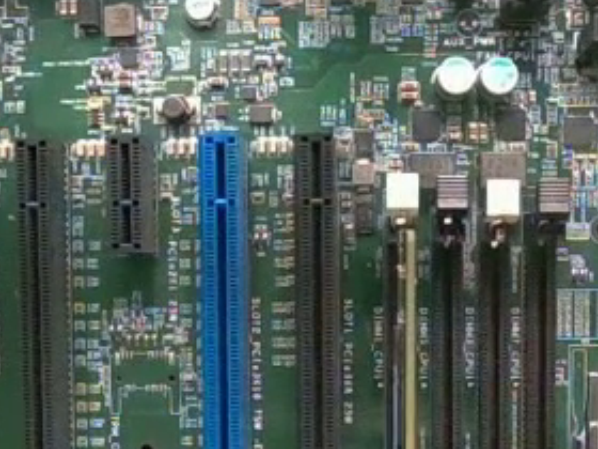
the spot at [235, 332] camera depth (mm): 184
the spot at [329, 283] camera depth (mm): 185
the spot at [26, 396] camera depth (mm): 190
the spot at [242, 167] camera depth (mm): 188
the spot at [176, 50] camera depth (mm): 196
